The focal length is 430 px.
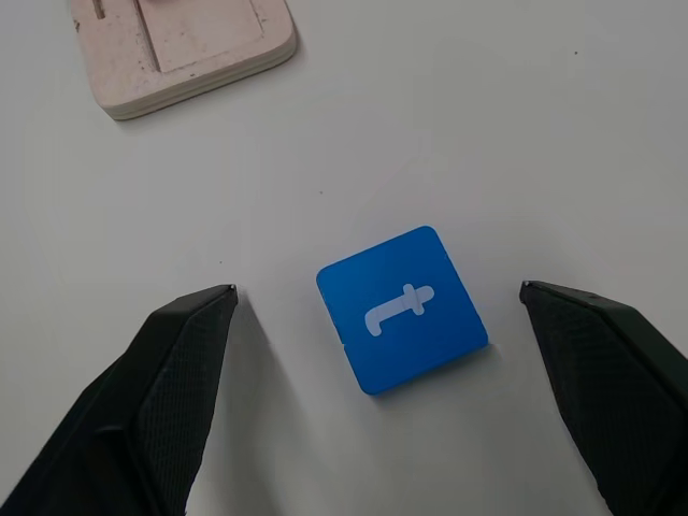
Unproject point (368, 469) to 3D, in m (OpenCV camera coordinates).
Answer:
(0.007, 0.049, 0.099)

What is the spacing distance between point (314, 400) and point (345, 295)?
28 mm

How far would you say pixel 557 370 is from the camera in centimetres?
8.7

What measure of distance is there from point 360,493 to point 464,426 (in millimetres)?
29

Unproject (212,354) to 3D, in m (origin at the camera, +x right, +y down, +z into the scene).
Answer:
(-0.025, 0.019, 0.086)

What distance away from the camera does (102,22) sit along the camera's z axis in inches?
5.19

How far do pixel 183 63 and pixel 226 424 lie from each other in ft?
0.344

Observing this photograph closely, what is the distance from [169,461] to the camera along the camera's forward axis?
0.210 feet

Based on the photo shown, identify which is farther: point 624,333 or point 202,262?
point 202,262

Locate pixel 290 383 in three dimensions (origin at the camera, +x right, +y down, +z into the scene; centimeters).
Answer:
(-1.2, 3.1, 10.5)

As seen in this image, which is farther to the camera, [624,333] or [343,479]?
[343,479]

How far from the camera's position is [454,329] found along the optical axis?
9.6cm

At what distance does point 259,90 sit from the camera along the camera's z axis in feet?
0.433

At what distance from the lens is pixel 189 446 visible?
72 millimetres

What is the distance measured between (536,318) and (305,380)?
0.181ft

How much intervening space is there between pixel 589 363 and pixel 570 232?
0.051 meters

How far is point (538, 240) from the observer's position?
0.115m

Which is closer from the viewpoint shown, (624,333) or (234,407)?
(624,333)

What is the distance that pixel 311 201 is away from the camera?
121 mm

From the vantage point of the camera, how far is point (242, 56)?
0.129m

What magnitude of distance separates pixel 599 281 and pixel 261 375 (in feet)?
0.299
